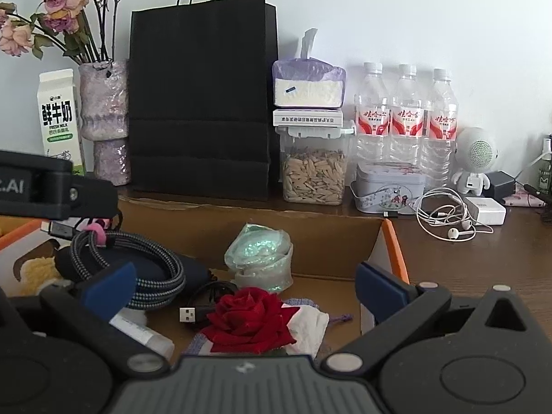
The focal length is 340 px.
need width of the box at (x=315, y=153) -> I'd estimate 10.2 centimeters.
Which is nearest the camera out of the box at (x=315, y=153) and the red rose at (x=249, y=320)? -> Should be the red rose.
